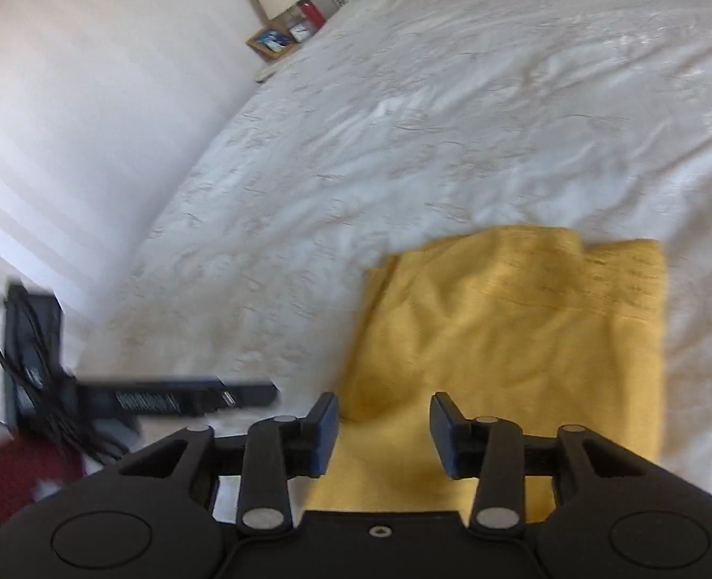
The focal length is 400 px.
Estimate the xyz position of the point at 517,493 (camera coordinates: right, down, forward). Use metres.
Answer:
(0.028, 0.036, 0.060)

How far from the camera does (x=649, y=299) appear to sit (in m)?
0.186

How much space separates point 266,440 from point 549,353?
18.6 cm

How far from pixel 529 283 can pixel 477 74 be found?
1.101 feet

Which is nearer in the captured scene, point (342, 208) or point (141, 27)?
point (342, 208)

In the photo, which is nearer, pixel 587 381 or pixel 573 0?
pixel 587 381

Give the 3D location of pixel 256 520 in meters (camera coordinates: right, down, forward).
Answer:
(-0.017, 0.037, 0.055)

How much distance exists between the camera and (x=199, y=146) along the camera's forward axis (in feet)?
4.743

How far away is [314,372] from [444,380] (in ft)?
0.381

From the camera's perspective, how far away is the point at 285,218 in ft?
1.575

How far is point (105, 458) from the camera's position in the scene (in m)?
0.183

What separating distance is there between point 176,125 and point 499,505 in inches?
64.09

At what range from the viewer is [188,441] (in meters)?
0.083

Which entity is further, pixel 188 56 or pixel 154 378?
pixel 188 56

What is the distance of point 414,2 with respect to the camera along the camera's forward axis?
2.585 ft

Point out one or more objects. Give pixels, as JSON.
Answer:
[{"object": "trailing cable", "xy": [42, 400]}]

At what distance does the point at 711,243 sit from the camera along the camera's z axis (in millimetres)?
177

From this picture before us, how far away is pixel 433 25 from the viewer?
2.070 feet
